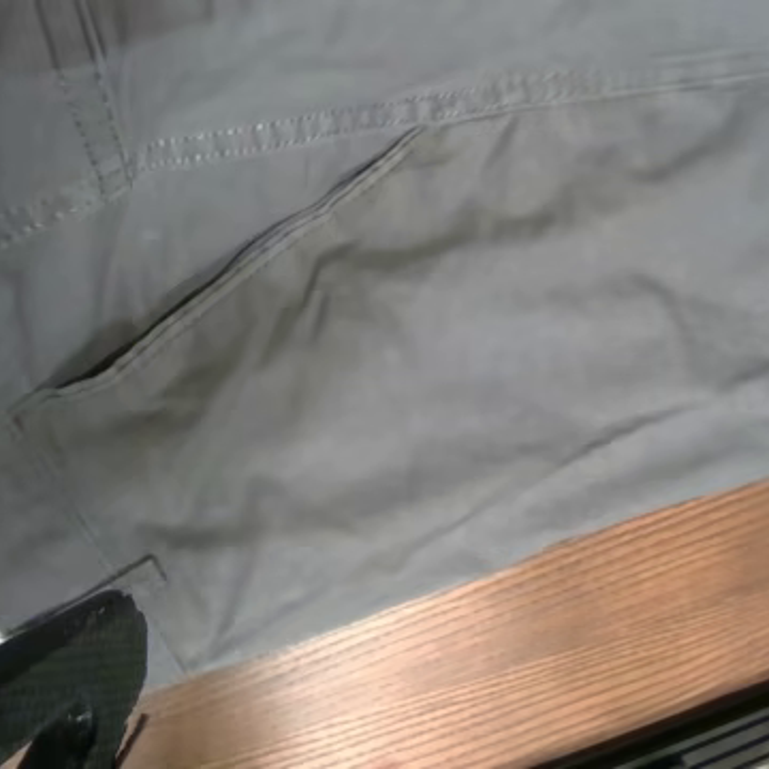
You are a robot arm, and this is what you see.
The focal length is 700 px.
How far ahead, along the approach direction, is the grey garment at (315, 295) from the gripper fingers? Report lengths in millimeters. About 176mm
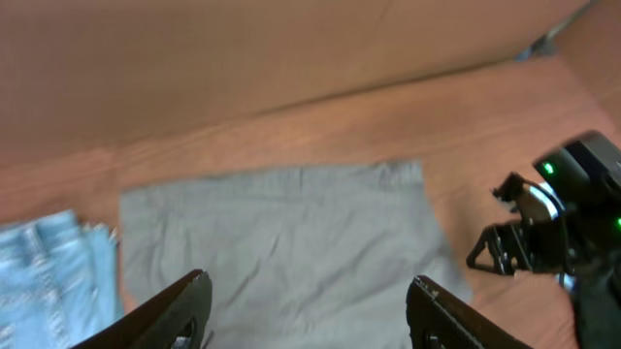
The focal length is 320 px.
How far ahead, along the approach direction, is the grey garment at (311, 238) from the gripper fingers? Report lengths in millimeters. About 353mm
